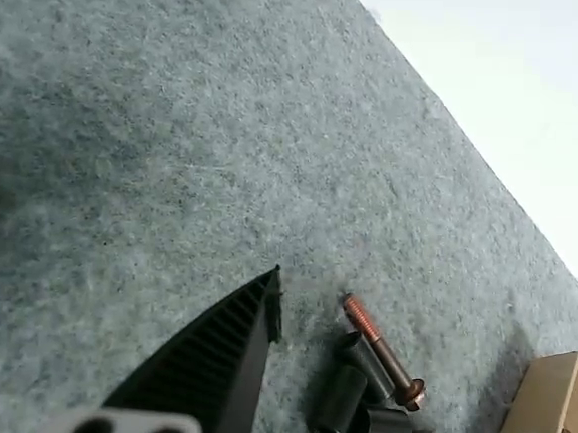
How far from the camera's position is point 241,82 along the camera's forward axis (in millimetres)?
261

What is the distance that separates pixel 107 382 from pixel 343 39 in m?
0.304

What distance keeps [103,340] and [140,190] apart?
0.206ft

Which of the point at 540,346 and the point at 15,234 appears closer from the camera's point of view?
the point at 15,234

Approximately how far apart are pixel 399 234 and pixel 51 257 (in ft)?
0.742

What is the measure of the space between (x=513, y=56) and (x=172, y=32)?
0.310 metres

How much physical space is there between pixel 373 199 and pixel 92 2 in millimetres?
199

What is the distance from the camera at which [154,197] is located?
0.642ft

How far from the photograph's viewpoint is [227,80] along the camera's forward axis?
253mm

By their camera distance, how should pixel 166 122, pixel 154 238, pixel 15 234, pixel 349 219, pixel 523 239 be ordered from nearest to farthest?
pixel 15 234 < pixel 154 238 < pixel 166 122 < pixel 349 219 < pixel 523 239

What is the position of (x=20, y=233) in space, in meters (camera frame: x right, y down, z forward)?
(-0.091, 0.006, 0.156)

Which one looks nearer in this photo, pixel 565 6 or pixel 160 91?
pixel 160 91

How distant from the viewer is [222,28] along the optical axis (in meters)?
0.266

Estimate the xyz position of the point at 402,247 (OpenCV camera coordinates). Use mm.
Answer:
(80, 22, 316)

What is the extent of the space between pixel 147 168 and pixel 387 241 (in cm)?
17.1

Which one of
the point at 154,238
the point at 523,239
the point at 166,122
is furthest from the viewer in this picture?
the point at 523,239

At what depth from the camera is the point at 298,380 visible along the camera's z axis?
214 millimetres

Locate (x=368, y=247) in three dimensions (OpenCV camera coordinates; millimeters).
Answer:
(51, 20, 288)

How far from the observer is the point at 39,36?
0.186m

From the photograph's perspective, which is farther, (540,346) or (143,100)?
(540,346)

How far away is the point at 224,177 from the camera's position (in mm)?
227

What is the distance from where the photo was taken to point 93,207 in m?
0.176

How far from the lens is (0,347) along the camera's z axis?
5.55 inches
